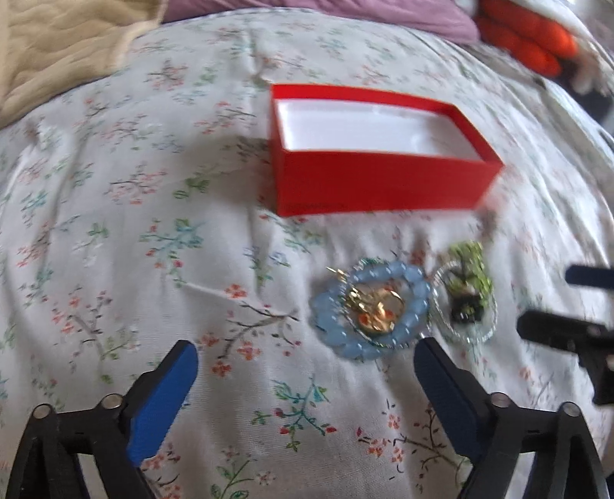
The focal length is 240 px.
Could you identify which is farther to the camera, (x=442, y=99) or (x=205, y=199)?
(x=442, y=99)

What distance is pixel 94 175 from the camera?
0.197 m

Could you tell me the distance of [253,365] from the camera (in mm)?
141

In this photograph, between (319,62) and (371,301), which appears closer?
(371,301)

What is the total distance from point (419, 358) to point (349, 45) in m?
0.420

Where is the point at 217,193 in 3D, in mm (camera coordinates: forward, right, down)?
(192, -65, -47)

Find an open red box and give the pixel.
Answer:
(383,184)

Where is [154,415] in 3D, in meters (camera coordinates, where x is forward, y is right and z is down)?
(0.068, -0.047, 0.048)

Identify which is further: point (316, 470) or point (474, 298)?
point (474, 298)

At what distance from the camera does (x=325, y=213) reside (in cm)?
19.9

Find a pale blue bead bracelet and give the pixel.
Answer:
(413, 307)

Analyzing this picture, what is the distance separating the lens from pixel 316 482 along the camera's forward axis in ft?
0.356

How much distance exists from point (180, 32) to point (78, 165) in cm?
27.2

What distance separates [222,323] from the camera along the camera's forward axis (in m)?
0.149

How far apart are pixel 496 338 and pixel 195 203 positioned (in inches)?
9.33

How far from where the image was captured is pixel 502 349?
0.160 meters

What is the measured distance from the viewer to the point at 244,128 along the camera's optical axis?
233 mm

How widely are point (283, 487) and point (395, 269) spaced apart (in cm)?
14.9

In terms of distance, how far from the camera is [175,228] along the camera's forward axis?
6.86 inches
